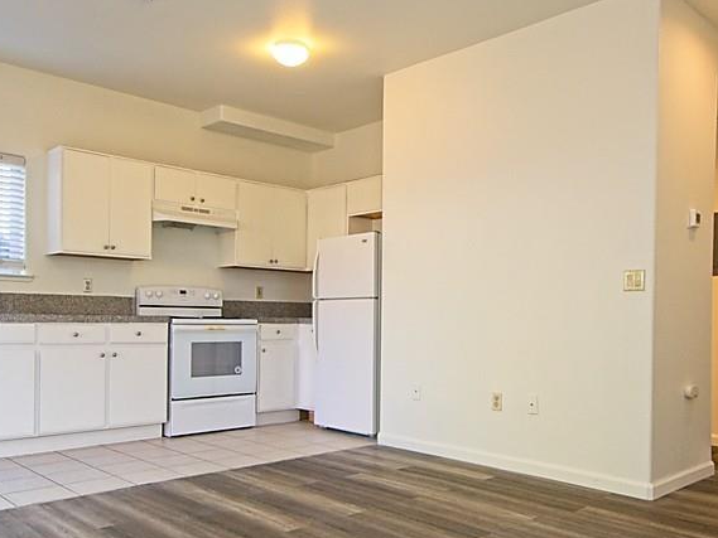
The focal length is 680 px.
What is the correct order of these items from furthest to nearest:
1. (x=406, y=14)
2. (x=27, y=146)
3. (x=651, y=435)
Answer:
(x=27, y=146), (x=406, y=14), (x=651, y=435)

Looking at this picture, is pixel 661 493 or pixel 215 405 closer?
pixel 661 493

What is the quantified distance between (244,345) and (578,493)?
3.11 metres

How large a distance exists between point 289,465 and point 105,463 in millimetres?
1196

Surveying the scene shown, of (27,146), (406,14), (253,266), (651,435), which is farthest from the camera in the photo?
(253,266)

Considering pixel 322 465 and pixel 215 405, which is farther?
pixel 215 405

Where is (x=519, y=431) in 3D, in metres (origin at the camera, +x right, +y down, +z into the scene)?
(1.01, 1.02, 4.13)

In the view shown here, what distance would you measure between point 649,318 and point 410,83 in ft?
8.12

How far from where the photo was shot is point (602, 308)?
376 centimetres

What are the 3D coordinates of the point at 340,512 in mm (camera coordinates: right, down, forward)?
(-87, 1213, 3324)

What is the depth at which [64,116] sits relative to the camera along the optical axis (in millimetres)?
5531

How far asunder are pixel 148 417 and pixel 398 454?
1.95 m

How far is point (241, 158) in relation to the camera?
6707 mm

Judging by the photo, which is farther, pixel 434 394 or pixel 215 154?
pixel 215 154

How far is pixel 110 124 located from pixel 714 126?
456cm

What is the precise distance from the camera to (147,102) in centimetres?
601

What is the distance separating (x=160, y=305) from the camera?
579cm

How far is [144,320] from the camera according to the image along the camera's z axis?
5.23 metres

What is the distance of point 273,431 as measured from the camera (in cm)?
570

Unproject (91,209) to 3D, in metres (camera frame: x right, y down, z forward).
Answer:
(-2.02, -0.44, 5.31)

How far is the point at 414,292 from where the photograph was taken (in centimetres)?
489

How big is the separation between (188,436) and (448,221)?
2668 mm

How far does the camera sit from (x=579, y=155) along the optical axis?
12.9ft
